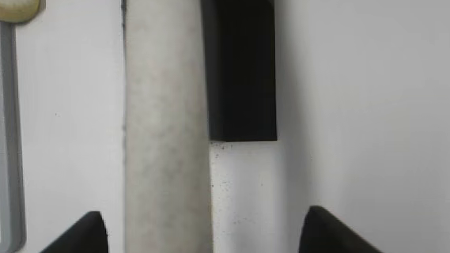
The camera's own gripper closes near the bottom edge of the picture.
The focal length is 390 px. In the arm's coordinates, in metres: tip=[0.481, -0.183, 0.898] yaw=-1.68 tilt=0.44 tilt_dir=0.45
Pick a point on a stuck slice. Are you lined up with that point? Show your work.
Stuck slice: at (11, 3)
Where the gripper would land: (205, 240)
Gap right in the image ≈ -0.141 m
Gap up in the image ≈ 0.113 m
Image right, in the arm's axes = (cos(yaw), sin(yaw)) = (cos(-1.68), sin(-1.68)) = (-0.109, -0.994)
Image up, in the arm's axes = (-sin(yaw), cos(yaw)) = (0.994, -0.109)
Move = gap right * image right + gap up * image up = -0.141 * (-0.109, -0.994) + 0.113 * (0.994, -0.109) = (0.128, 0.128) m
Target = tip + move = (0.481, -0.183) + (0.128, 0.128) = (0.609, -0.055) m
Length of the move = sqrt(0.128^2 + 0.128^2) = 0.181 m
Lined up (within 0.02 m)? 0.181 >= 0.02, so no
